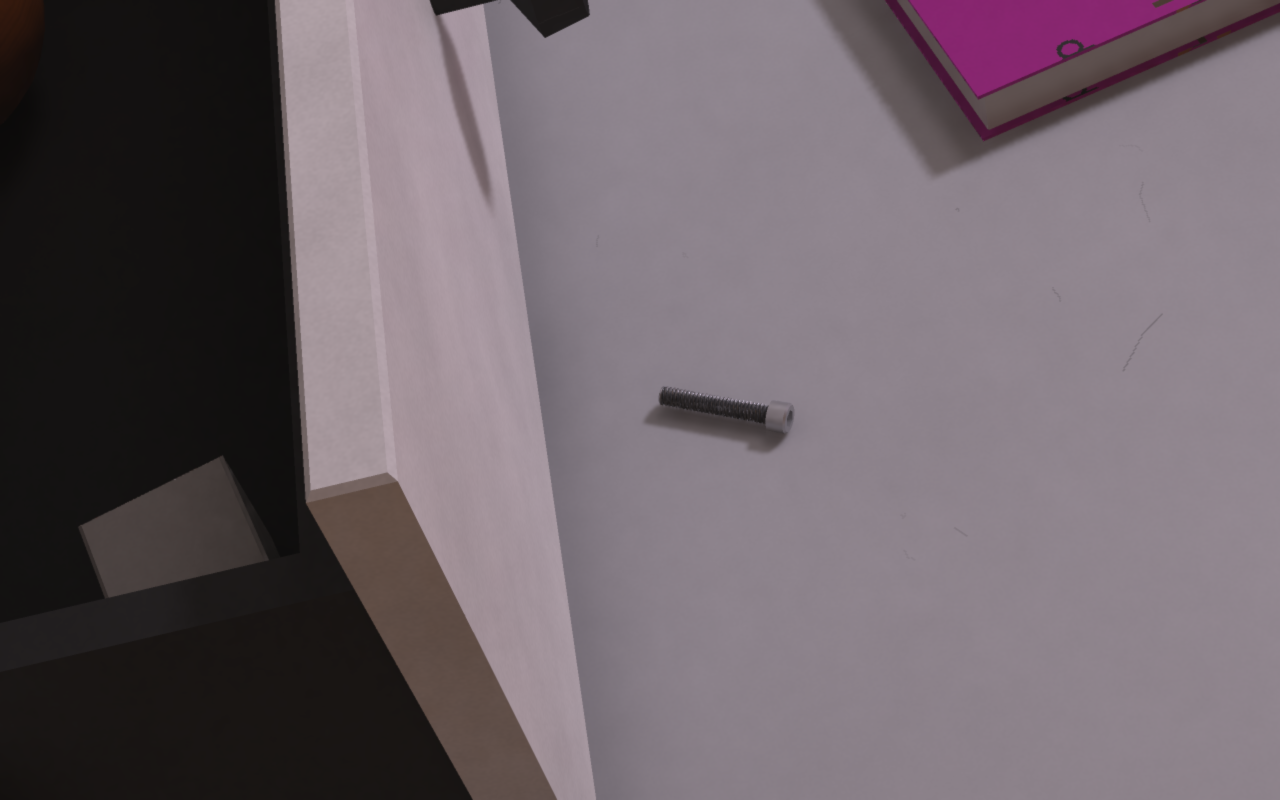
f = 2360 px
Question: what is distance between point x=259, y=569 and the bolt seen at x=731, y=408
In mm, please. Digits only.
Answer: 163

Question: what is distance between point x=979, y=109 and point x=303, y=649
In mm, please. Digits only.
Answer: 232

Question: what is distance between point x=508, y=321 and point x=745, y=278
In mm, please. Digits only.
Answer: 67

Question: what is distance between point x=178, y=712 and point x=707, y=141
In mm, please. Digits only.
Answer: 224

Question: Can you tell me which is farther away, the bolt seen at x=731, y=408 or point x=178, y=712?
Answer: bolt seen at x=731, y=408

Question: Can you tell how far point x=508, y=321 is from the camera (mm)? Digits only.
Answer: 444

Question: From where the camera sits, does point x=259, y=569 lie nearer than point x=745, y=278? Write 1 for yes and 0 for no.
Answer: 1

Question: what depth is point x=303, y=649 at
In mm, please. Digits only.
Answer: 326

